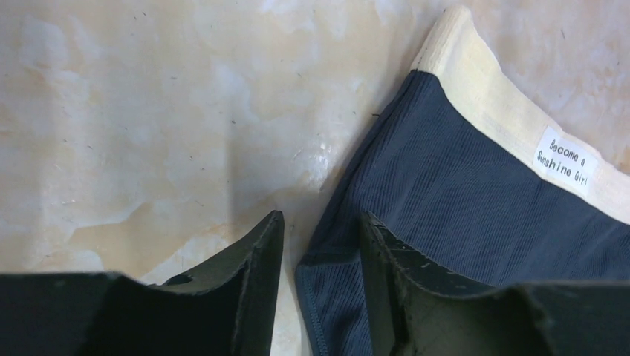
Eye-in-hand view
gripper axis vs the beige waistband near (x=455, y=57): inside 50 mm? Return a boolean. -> False
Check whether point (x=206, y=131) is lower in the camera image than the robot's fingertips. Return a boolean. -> False.
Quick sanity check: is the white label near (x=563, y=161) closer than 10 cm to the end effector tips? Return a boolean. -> False
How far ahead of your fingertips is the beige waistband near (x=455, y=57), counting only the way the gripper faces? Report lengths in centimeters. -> About 7.3 cm.
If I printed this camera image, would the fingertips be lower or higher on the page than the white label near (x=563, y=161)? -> Lower.
